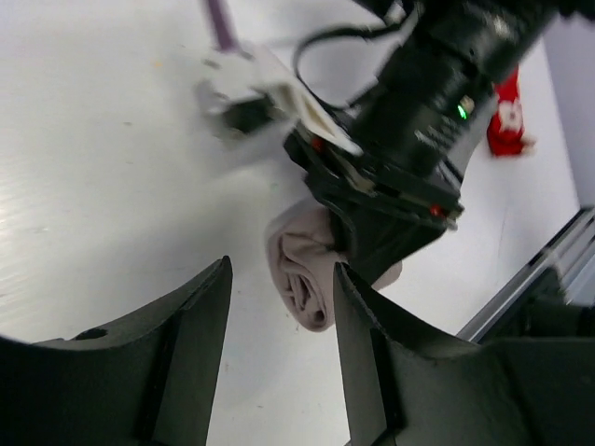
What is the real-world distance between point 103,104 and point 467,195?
0.364m

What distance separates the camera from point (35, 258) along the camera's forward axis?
18.5 cm

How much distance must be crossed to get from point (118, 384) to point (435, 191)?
17.9cm

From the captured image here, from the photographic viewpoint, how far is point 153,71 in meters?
0.224

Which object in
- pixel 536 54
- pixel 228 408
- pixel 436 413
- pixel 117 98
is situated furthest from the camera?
pixel 536 54

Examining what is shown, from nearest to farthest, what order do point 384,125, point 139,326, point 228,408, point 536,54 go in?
1. point 139,326
2. point 384,125
3. point 228,408
4. point 536,54

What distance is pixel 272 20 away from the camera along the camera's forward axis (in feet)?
0.904

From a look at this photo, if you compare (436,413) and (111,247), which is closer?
(436,413)

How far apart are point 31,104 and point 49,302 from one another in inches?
4.09

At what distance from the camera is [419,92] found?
17.8 cm

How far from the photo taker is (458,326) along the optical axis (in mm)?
385

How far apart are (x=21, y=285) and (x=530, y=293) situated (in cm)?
51.3

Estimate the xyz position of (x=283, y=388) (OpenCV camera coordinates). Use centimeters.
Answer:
(-1.0, 12.0, 26.3)

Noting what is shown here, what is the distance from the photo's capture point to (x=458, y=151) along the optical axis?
385 mm

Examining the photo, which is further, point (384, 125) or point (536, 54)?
point (536, 54)

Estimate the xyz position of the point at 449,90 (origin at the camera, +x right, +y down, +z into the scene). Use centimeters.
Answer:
(7.3, -6.3, 17.4)

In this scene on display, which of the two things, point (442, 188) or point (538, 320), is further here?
point (538, 320)

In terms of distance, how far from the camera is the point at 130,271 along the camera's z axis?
0.688ft

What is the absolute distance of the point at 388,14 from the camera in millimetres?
183

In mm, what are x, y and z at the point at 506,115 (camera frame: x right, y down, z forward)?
(258, -133, 447)

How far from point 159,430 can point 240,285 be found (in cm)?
17.2

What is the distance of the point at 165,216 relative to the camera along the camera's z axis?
0.732 feet

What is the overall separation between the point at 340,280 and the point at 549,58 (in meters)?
0.635
